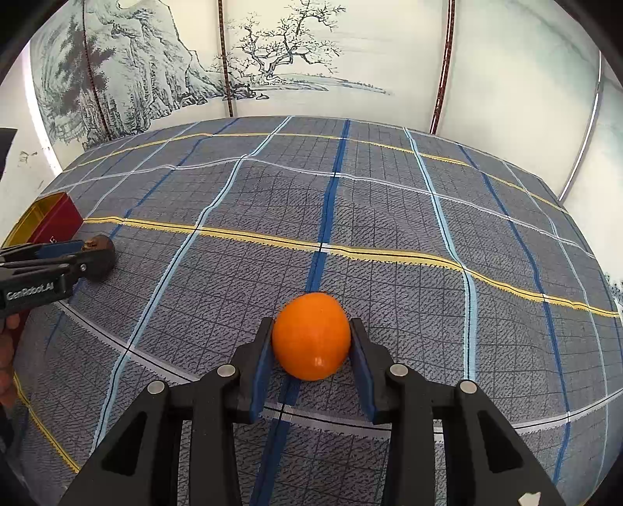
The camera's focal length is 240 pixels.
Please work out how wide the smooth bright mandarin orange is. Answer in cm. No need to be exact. Approximately 3 centimetres.
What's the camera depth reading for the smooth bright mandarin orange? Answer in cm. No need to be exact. Approximately 9 centimetres.
